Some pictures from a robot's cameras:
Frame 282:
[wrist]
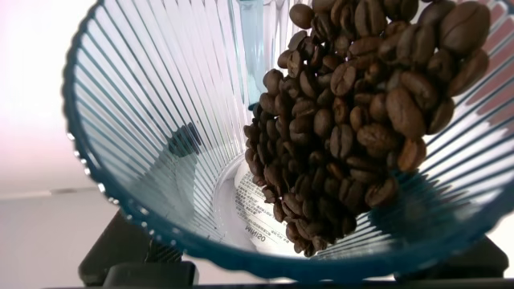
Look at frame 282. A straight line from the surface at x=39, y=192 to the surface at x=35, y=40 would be 11 inches long.
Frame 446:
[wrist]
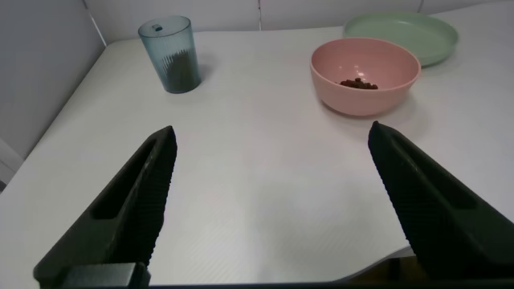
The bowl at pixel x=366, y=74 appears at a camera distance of 17 inches.
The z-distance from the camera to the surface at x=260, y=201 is 12 inches.
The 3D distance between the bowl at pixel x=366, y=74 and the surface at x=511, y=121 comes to 8 inches.
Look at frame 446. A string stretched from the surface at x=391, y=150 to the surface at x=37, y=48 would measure 22 inches.
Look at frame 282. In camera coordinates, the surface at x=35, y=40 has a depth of 11 inches.
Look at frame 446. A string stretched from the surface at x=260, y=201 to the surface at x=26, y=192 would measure 12 inches.
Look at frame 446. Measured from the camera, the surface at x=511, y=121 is 14 inches away.
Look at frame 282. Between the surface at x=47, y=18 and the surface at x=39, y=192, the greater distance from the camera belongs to the surface at x=39, y=192.
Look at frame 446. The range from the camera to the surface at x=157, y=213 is 4 inches.
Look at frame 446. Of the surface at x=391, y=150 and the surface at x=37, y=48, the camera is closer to the surface at x=391, y=150.
